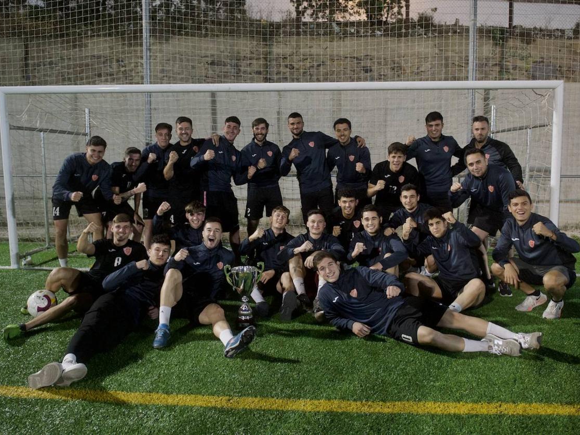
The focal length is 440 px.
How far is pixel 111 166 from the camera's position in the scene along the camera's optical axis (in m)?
5.51

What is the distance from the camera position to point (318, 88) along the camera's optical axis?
502 cm

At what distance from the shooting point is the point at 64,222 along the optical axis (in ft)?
18.1

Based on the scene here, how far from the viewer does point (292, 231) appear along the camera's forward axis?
8477 mm

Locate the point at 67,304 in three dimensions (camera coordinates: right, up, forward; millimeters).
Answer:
(-1794, -701, 3544)

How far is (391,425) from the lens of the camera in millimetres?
2230

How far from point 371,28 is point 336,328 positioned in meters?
7.25

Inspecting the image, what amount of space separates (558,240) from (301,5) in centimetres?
745

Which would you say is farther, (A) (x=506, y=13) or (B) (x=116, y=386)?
(A) (x=506, y=13)

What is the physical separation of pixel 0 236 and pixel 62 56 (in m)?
4.00

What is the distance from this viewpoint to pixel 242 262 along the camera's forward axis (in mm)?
4863

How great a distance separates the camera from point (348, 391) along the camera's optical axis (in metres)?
2.58

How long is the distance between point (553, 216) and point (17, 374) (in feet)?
17.0

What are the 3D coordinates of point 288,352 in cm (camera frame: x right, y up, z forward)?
(-1, -98, 316)

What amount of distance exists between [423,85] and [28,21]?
858cm

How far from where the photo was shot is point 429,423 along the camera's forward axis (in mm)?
2235

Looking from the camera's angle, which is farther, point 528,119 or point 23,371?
point 528,119

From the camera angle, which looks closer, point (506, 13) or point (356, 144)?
point (356, 144)

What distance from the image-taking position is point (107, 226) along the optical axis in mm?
5623

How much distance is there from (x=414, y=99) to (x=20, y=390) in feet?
24.5

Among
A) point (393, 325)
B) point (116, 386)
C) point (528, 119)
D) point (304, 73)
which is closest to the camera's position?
point (116, 386)

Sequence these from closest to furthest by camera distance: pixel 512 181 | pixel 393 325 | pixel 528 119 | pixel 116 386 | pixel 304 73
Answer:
pixel 116 386, pixel 393 325, pixel 512 181, pixel 528 119, pixel 304 73

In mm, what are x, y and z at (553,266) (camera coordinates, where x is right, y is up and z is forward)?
(2373, -437, 3902)
